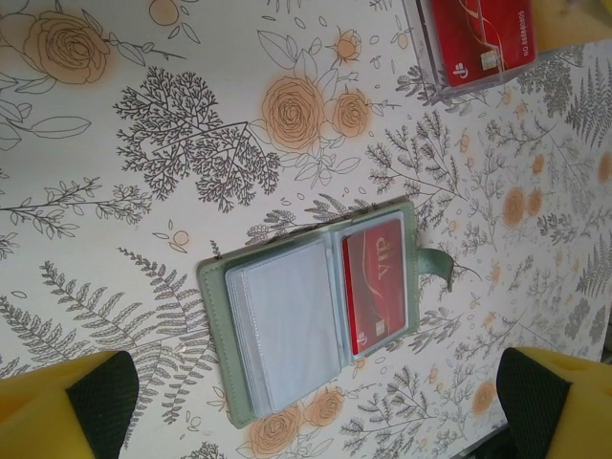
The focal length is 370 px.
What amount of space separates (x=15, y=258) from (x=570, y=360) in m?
0.188

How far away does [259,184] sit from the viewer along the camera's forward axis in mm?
203

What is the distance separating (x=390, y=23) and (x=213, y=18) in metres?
0.118

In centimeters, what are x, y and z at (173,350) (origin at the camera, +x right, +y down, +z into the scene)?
(-7.0, 6.2, 19.1)

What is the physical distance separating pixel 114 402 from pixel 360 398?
0.756 feet

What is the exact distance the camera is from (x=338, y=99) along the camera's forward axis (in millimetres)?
222

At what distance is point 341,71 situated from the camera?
8.67 inches

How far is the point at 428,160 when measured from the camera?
0.277m

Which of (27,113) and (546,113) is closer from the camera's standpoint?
(27,113)

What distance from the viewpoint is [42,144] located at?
14.6 cm

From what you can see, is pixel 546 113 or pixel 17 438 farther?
pixel 546 113

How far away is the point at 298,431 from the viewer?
250 mm

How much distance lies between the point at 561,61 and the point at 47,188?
441 mm

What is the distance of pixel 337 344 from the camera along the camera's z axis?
24.4 cm

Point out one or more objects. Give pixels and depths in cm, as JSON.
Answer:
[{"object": "open card holder", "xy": [287, 335], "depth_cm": 21.9}]

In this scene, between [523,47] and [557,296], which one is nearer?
[523,47]

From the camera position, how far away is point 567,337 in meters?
0.496

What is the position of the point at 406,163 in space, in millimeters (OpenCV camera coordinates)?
(69, -48, 264)
